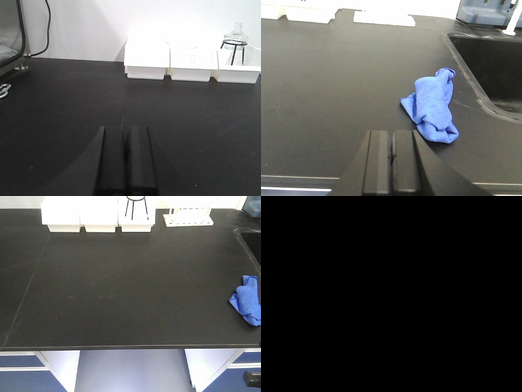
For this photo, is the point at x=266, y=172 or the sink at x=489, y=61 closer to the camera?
Pretty sure it's the point at x=266, y=172.
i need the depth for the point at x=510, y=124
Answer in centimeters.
Estimated at 34 centimetres.
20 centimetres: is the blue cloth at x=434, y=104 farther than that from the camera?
Yes
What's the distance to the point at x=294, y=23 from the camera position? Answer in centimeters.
Approximately 64 centimetres.
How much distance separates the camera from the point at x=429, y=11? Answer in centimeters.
It's roughly 86 centimetres from the lens.
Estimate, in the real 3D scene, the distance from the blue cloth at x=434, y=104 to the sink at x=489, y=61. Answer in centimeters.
50 centimetres
